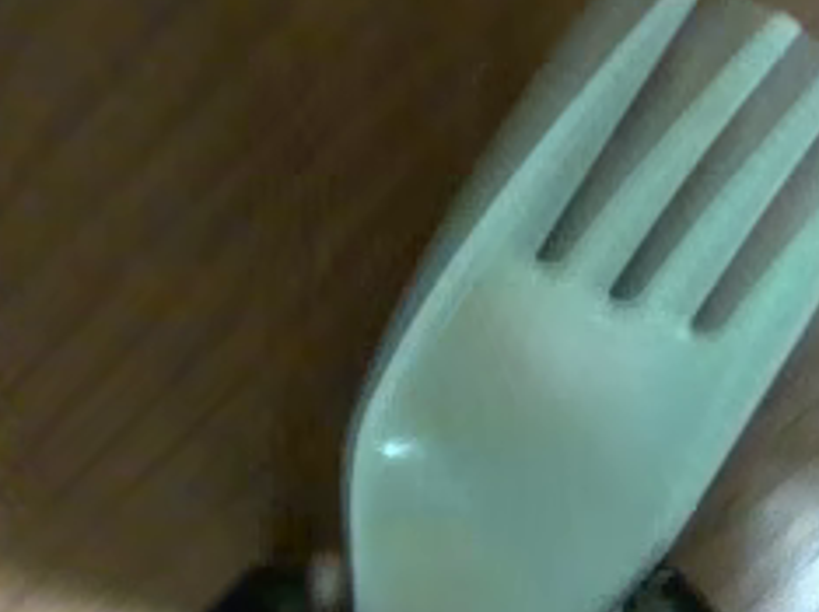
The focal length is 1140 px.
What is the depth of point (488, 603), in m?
0.090
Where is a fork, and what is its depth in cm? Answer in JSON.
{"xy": [701, 152], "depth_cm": 8.0}
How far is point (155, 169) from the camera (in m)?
0.087
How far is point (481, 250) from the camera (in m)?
0.082
